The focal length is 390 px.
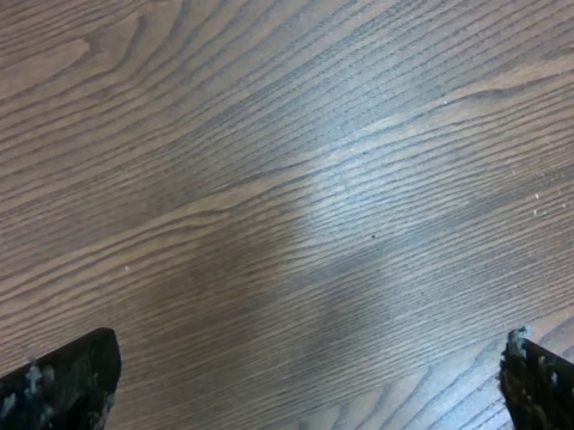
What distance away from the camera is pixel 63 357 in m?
0.078

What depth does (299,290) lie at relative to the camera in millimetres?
254

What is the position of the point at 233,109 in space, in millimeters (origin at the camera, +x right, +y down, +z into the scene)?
(-33, -67, 251)

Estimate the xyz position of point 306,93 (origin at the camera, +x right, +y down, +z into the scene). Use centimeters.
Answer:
(1.3, -7.8, 24.8)

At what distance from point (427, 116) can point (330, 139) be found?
65 mm

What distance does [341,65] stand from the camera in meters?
0.247

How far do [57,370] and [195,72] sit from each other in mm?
213

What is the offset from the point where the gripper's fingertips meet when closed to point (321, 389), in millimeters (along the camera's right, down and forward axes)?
(16, 82, 161)

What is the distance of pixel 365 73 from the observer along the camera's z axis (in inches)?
9.69

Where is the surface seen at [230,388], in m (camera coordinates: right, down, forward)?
(-0.037, 0.115, 0.259)

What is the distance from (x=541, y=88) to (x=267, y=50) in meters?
0.181

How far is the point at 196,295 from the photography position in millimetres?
257

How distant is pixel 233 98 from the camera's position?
0.823 ft

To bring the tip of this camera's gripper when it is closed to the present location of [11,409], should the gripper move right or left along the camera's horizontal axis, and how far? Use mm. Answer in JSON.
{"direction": "left", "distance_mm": 51}

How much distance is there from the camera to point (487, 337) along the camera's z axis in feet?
0.819

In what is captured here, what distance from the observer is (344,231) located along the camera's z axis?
25.1 cm

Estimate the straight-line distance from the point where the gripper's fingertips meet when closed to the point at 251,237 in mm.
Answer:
163

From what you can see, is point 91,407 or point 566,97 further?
point 566,97

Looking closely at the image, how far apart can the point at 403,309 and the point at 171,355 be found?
0.155m

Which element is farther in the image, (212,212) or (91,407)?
(212,212)

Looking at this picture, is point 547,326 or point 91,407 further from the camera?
point 547,326

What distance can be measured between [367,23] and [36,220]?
0.809 ft

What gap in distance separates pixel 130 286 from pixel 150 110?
4.46 inches

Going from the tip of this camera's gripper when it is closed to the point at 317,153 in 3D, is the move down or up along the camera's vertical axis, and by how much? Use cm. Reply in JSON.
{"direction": "up", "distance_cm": 7.3}

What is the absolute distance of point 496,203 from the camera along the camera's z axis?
0.245 metres
